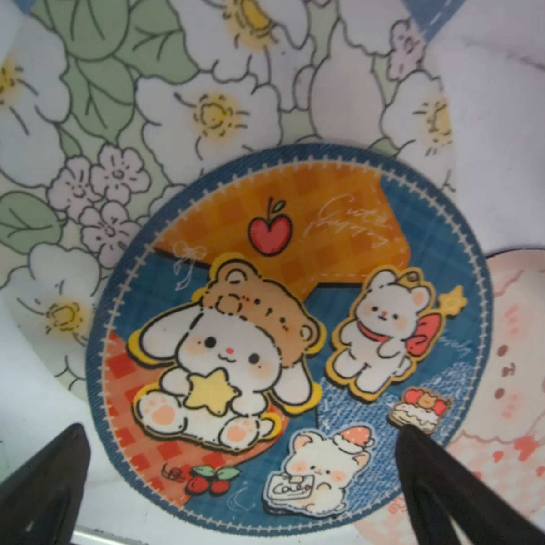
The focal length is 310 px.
**Gripper fingertips — closer to the navy bunny coaster located at <289, 339> or the white-flower coaster located at <147, 117>?**
the navy bunny coaster

